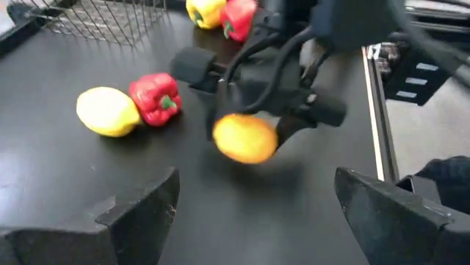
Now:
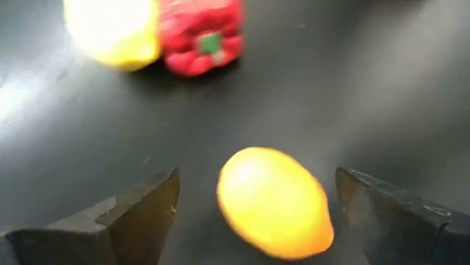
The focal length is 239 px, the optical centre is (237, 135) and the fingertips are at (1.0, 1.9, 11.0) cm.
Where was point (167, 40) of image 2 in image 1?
[144, 106]
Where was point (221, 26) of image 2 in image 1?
[169, 92]
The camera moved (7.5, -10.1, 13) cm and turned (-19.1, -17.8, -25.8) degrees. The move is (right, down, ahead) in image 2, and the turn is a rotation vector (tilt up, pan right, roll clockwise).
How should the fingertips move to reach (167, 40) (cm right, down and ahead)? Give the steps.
Same point in image 1: (144, 106)
Lens distortion: small
Corrected for the turn = (144, 106) rotated by (19.1, 17.8, 25.8) degrees = (256, 0)
Disparity in x = 256 - 167 = 89 px
Pixels from centre = 256 - 237 = 19 px
Depth = (focal length * move right - pixels from centre * move ahead) / disparity = (239 * 7.5 - 19 * 13) / 89 = (1792.5 - 247) / 89 = 1545.5 / 89 = 17.4 cm
Right of the camera = (x - centre x) * depth / focal length = (167 - 237) * 17.4 / 239 = -5.1 cm
Down from the camera = (y - centre y) * depth / focal length = (40 - 135) * 17.4 / 239 = -6.9 cm
Offset = (right, down, depth) - fingertips = (-5.1, -6.9, 17.4) - (1.0, 1.9, 11.0) = (-6.1, -8.8, 6.4) cm
Between the fingers? no
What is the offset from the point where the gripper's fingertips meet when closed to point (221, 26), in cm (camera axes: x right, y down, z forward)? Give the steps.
Same point in image 1: (169, 92)
Lens distortion: small
Corrected for the turn = (169, 92) rotated by (19.1, 17.8, 25.8) degrees = (287, -7)
Disparity in x = 287 - 221 = 66 px
Pixels from centre = 287 - 237 = 50 px
Depth = (focal length * move right - pixels from centre * move ahead) / disparity = (239 * 7.5 - 50 * 13) / 66 = (1792.5 - 650) / 66 = 1142.5 / 66 = 17.3 cm
Right of the camera = (x - centre x) * depth / focal length = (221 - 237) * 17.3 / 239 = -1.2 cm
Down from the camera = (y - centre y) * depth / focal length = (26 - 135) * 17.3 / 239 = -7.9 cm
Offset = (right, down, depth) - fingertips = (-1.2, -7.9, 17.3) - (1.0, 1.9, 11.0) = (-2.2, -9.8, 6.3) cm
Between the fingers? no
